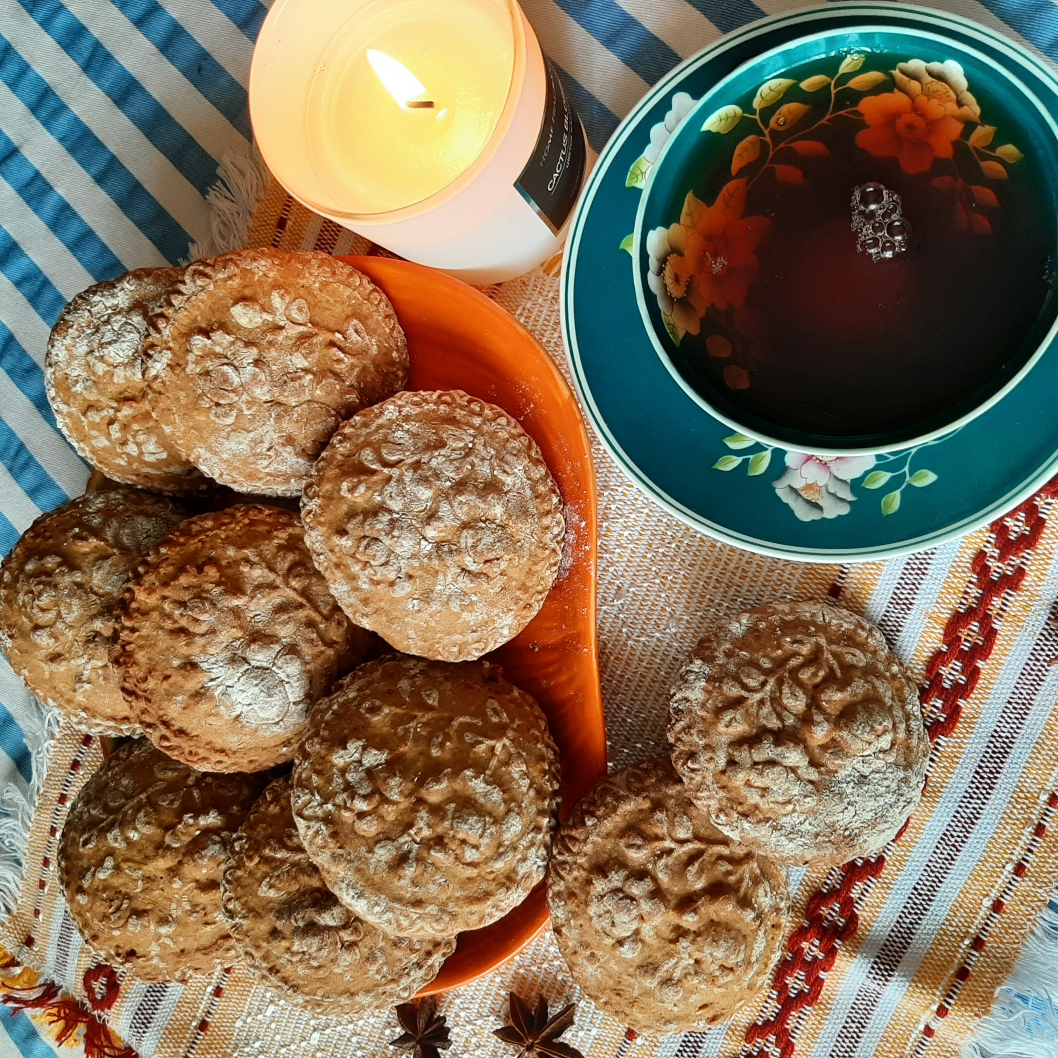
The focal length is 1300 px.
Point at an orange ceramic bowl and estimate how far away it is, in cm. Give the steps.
Position in the image: (569, 606)
Edges: (474, 289), (543, 924)
Size in pixels = √((543 - 474)² + (924 - 289)²) = 639 px
True size ≈ 17.3 cm
Depth = focal length · true size / size in pixels = 1300 · 17.3 / 639 = 35.2 cm
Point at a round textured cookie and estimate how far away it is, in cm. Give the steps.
Position in the image: (429, 794)
Edges: (405, 658), (450, 935)
Size in pixels = √((450 - 405)² + (935 - 658)²) = 281 px
True size ≈ 7.0 cm
Depth = focal length · true size / size in pixels = 1300 · 7.0 / 281 = 32.4 cm
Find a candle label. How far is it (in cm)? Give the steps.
Position in the image: (555, 159)
Edges: (552, 63), (552, 231)
Size in pixels = 231 - 63 = 168 px
True size ≈ 4.3 cm
Depth = focal length · true size / size in pixels = 1300 · 4.3 / 168 = 33.3 cm
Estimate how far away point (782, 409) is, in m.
0.317
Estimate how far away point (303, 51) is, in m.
0.337
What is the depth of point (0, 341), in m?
0.420
